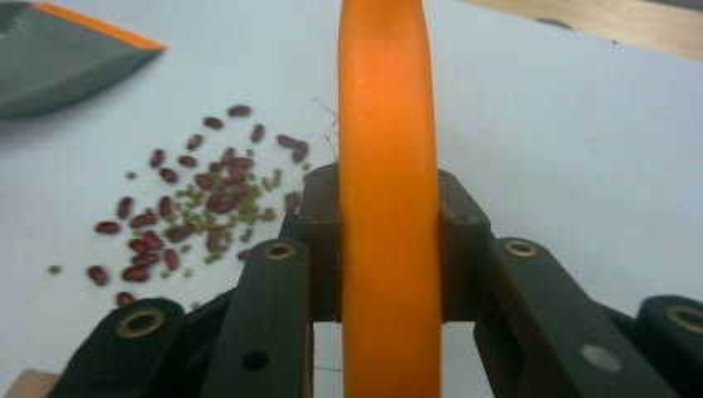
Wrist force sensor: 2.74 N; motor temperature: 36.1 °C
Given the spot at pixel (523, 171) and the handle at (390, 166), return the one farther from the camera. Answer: the spot at pixel (523, 171)
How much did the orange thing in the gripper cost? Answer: The photo can't tell me that.
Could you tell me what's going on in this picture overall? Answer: A dark gripper is holding an upright orange object, perhaps a handle, above a white surface. Dark red beans and smaller green ones are scattered to the left. Part of a grey dustpan with an orange edge shows in the upper left corner.
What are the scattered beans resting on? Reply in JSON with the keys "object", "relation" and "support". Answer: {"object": "beans", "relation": "on", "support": "white surface"}
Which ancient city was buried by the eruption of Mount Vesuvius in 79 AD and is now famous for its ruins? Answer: Pompeii
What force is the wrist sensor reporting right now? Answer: The wrist sensor is reporting a force of 2.74 N.
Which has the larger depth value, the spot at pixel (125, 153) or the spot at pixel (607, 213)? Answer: the spot at pixel (125, 153)
